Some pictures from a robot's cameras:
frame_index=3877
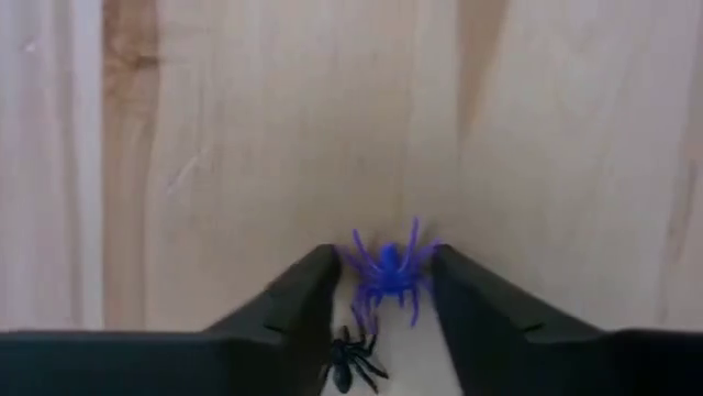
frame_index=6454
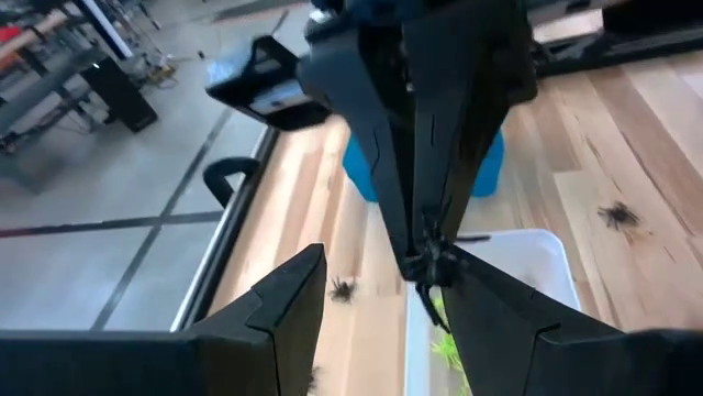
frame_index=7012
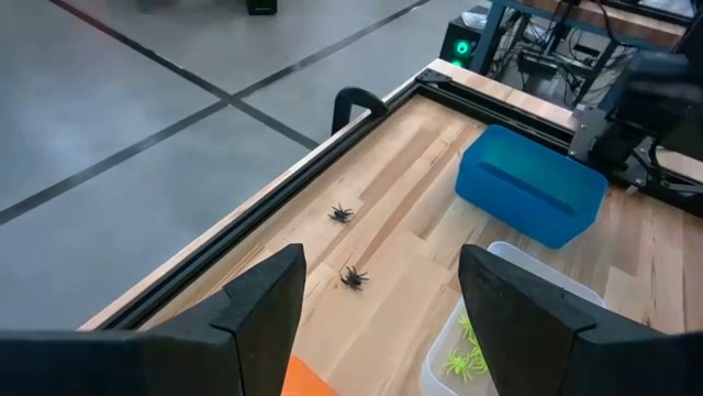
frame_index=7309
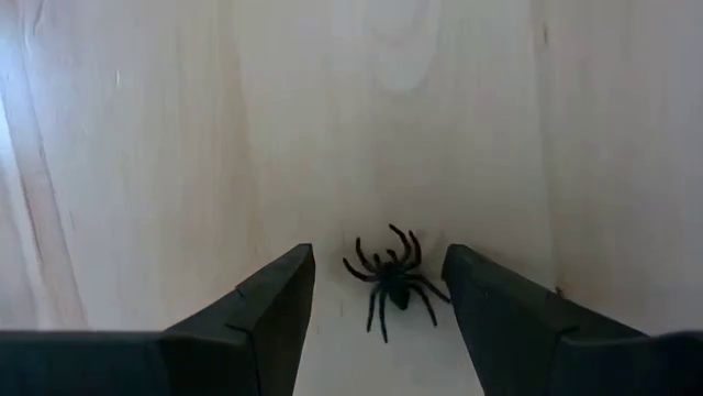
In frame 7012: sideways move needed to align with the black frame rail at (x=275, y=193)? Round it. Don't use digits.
Five inches to the left.
